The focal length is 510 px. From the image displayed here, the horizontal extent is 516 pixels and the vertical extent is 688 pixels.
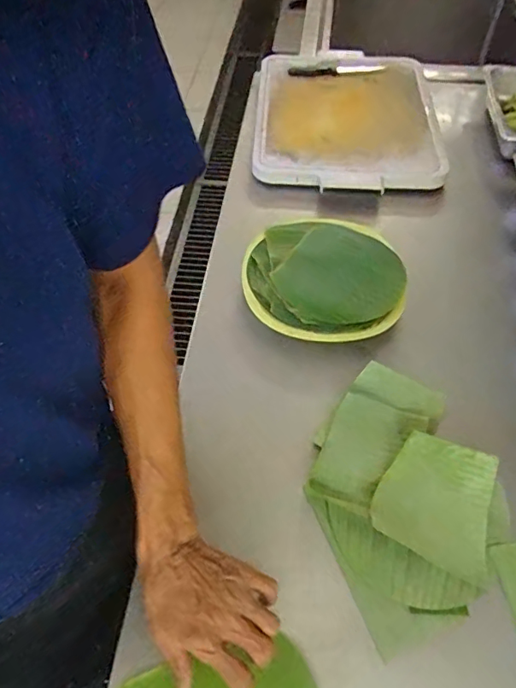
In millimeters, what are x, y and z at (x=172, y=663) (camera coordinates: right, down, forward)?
(-77, 289, 458)

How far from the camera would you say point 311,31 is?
4.669 ft

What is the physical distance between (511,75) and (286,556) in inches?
45.88

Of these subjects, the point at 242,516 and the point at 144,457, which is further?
the point at 242,516

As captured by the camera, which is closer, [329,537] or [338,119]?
[329,537]

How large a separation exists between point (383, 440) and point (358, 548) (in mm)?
134

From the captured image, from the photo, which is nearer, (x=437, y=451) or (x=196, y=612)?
(x=196, y=612)

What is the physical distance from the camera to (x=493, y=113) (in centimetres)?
106.8

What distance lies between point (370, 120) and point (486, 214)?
30.8 centimetres

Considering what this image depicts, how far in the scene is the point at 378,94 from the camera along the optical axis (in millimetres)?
1119

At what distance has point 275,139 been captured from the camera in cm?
102.0

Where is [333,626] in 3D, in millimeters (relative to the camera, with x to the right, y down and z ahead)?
(76, 285, 512)

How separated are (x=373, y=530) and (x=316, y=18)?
57.70 inches

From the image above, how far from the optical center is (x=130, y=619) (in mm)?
495

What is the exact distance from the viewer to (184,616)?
0.438m

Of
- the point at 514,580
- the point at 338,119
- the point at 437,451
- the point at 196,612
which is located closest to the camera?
the point at 196,612

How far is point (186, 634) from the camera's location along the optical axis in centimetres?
43.4

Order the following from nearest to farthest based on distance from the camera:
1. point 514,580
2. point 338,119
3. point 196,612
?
point 196,612
point 514,580
point 338,119

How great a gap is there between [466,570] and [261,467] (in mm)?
242

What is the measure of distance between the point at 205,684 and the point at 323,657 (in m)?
0.116

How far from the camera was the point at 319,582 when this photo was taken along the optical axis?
537mm

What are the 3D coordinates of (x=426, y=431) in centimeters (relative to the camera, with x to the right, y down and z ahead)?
(20.6, 10.7, 62.2)

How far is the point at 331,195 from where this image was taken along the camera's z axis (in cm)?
92.2
